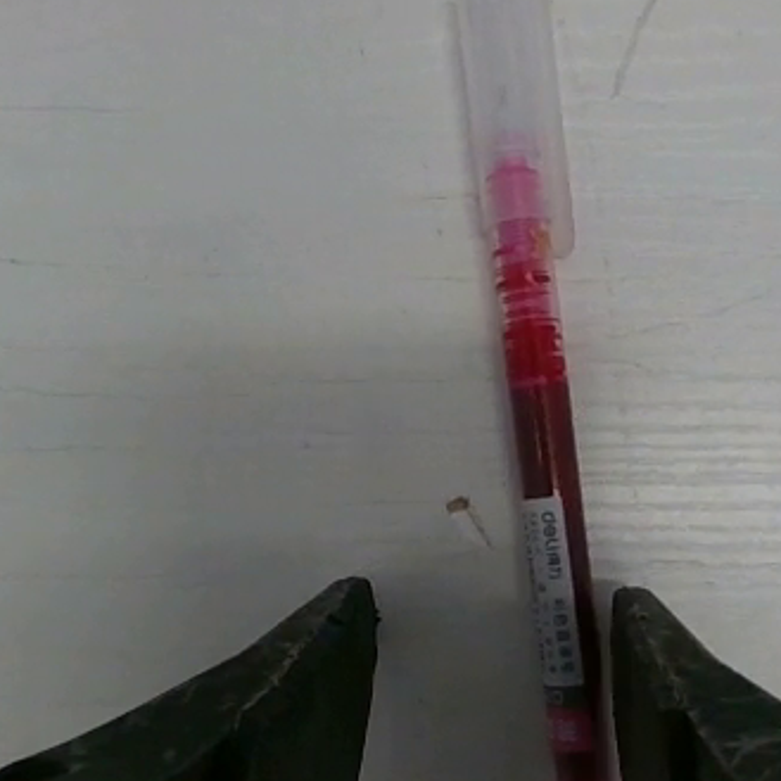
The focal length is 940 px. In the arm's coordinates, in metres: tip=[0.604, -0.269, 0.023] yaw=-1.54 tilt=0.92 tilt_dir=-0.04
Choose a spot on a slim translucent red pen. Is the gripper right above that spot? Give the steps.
Slim translucent red pen: at (504, 8)
Going straight down, the gripper lands at: (491, 606)
Error right in the picture ≈ 0.002 m
Error up in the picture ≈ 0.097 m
Picture right, in the arm's axes = (cos(yaw), sin(yaw)) = (cos(-1.54), sin(-1.54)) = (0.031, -1.000)
Picture up, in the arm's axes = (-sin(yaw), cos(yaw)) = (1.000, 0.031)
Move = error right × picture right + error up × picture up = 0.002 × (0.031, -1.000) + 0.097 × (1.000, 0.031) = (0.097, 0.001) m
Target = tip + move = (0.604, -0.269) + (0.097, 0.001) = (0.701, -0.268) m
Distance to move = √(0.097² + 0.001²) = 0.097 m
Lined up (within 0.02 m)? 0.097 ≥ 0.02, so no
